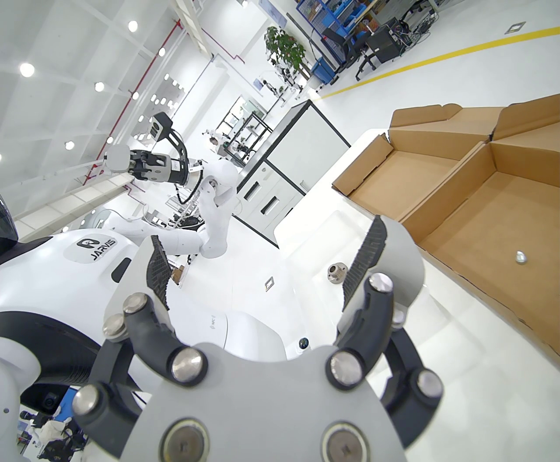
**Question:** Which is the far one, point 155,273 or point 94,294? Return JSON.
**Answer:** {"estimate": "point 94,294"}

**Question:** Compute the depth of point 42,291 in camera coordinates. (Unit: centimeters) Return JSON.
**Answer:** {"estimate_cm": 28.9}

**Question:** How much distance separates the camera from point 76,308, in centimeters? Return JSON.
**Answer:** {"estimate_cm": 29.9}

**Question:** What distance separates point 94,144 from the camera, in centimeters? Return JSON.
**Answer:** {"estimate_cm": 528.3}

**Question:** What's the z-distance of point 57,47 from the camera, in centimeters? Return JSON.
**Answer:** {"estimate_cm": 293.6}

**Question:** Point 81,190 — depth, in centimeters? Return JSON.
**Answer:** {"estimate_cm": 544.3}

